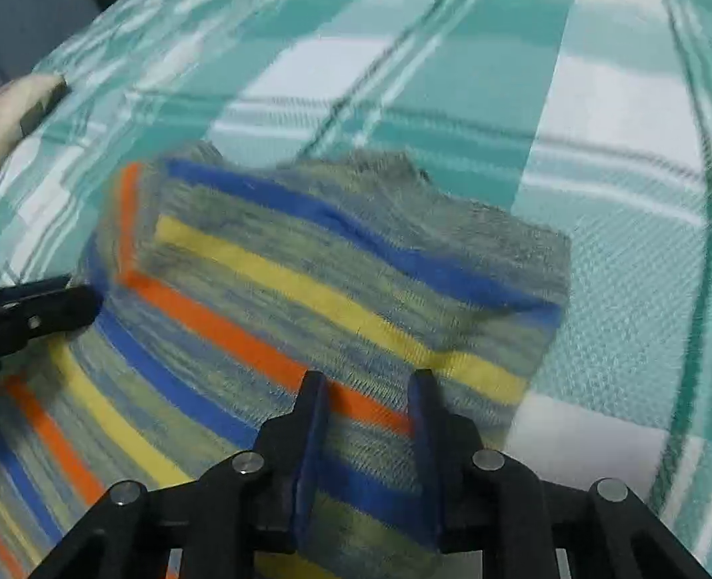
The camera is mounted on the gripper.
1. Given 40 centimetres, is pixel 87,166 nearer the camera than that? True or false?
true
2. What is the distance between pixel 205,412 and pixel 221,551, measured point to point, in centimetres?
Around 6.3 centimetres.
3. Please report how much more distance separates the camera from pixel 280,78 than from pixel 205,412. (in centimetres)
9.8 centimetres.
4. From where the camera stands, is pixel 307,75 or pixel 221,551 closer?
It's pixel 221,551.
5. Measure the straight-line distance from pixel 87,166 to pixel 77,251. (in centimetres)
They're about 8.4 centimetres apart.
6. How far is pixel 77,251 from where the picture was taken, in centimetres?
That's 17.8 centimetres.
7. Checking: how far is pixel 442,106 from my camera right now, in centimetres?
Pixel 442,106 sits about 15.6 centimetres away.
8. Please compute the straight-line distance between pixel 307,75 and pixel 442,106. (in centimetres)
Approximately 8.7 centimetres.
